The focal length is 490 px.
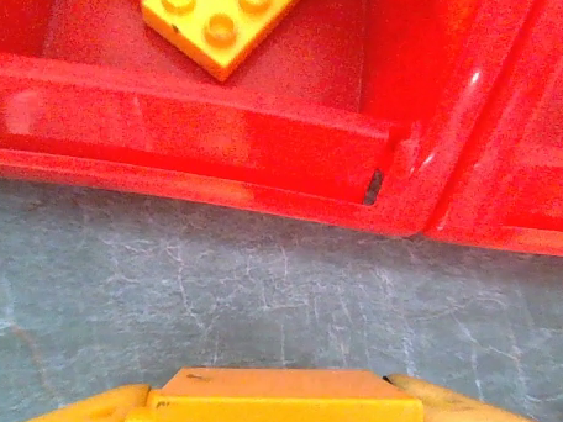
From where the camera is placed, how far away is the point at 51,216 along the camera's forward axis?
136 mm

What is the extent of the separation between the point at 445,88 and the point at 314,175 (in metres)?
0.03

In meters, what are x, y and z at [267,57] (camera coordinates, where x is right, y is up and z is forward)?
(-0.005, 0.049, 0.156)

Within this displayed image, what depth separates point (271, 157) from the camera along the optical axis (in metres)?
0.11

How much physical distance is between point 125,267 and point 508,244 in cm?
10.2

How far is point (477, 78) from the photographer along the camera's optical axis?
0.10 m

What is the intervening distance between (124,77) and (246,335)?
7.6 cm

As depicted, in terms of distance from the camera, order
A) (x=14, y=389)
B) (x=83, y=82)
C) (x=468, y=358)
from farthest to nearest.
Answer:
(x=468, y=358)
(x=14, y=389)
(x=83, y=82)

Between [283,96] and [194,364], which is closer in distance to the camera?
[194,364]

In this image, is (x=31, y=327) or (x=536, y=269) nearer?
(x=31, y=327)

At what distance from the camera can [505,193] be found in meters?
0.11

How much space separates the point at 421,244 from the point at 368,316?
29 millimetres

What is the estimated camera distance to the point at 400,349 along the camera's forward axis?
0.14 m

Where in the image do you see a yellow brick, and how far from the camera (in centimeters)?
[288,417], 6.5 centimeters

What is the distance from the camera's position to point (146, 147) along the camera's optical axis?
10.7cm

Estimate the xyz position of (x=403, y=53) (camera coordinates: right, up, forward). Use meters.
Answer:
(0.031, 0.040, 0.127)

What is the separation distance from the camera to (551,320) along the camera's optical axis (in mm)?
153

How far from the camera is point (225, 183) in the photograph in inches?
4.42
